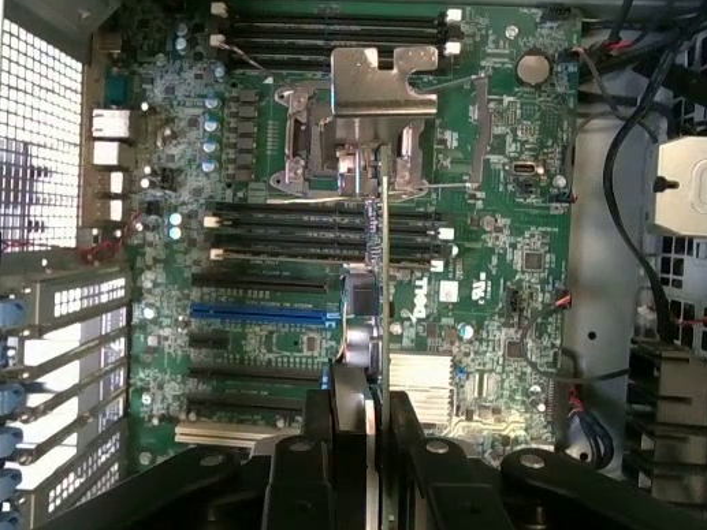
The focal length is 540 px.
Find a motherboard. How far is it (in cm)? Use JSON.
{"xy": [249, 243], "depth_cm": 35.1}
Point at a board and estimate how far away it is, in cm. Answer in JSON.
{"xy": [461, 310], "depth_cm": 34.7}
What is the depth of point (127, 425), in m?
0.366
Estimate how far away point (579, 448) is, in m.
0.351
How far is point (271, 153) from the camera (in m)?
0.352
